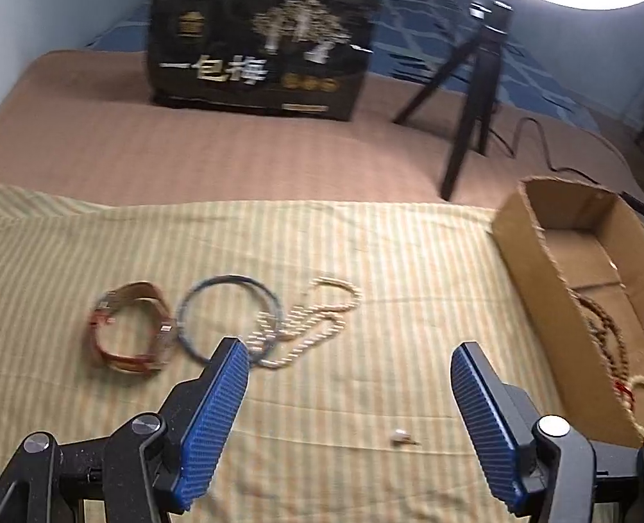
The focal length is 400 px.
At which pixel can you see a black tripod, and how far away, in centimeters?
[479, 79], 32.7 centimeters

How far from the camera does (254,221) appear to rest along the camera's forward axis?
313 millimetres

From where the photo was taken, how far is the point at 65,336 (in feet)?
0.727

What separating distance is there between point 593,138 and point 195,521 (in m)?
0.786

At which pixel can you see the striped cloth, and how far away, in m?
[281, 483], 0.200 m

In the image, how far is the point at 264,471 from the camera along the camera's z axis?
202 mm

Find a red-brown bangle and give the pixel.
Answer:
(131, 332)

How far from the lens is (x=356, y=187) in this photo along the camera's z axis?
1.192 ft

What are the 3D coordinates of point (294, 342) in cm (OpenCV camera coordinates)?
(-1.8, 5.3, 25.7)

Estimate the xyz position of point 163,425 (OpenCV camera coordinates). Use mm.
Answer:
(-35, 36, 75)

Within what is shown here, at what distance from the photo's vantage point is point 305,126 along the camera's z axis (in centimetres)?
41.2

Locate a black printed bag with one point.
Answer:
(259, 47)

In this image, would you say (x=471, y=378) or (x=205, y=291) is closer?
(x=471, y=378)

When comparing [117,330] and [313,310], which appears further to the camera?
[313,310]

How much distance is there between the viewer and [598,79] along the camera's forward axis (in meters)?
1.496

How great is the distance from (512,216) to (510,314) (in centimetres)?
8.3

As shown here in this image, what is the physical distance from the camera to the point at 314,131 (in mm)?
410

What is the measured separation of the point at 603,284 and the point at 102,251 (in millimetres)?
463

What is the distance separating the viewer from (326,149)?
39.4 centimetres

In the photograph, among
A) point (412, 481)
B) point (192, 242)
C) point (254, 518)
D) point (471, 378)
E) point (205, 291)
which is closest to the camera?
point (471, 378)

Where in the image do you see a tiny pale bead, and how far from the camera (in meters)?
(400, 438), 0.226 meters

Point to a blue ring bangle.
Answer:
(227,316)

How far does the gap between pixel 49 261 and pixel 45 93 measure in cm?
27.9
